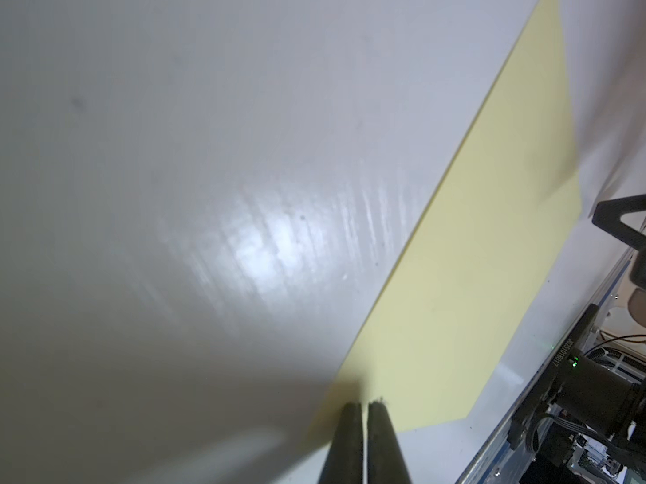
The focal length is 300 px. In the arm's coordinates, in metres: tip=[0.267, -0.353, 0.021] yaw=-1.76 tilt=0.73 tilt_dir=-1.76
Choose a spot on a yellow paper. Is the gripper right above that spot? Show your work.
Yellow paper: pixel (501, 215)
Spot straight below the gripper: (356, 408)
Offset right in the image ≈ 0.065 m
Offset up in the image ≈ 0.049 m
Image right, in the arm's axes = (cos(yaw), sin(yaw)) = (cos(-1.76), sin(-1.76)) = (-0.188, -0.982)
Image up, in the arm's axes = (-sin(yaw), cos(yaw)) = (0.982, -0.188)
Move = offset right × image right + offset up × image up = 0.065 × (-0.188, -0.982) + 0.049 × (0.982, -0.188) = (0.036, -0.073) m
Goal = tip + move = (0.267, -0.353) + (0.036, -0.073) = (0.303, -0.426) m
Length of the move = √(0.036² + (-0.073)²) = 0.081 m
Lined up (within 0.02 m)? 0.081 ≥ 0.02, so no
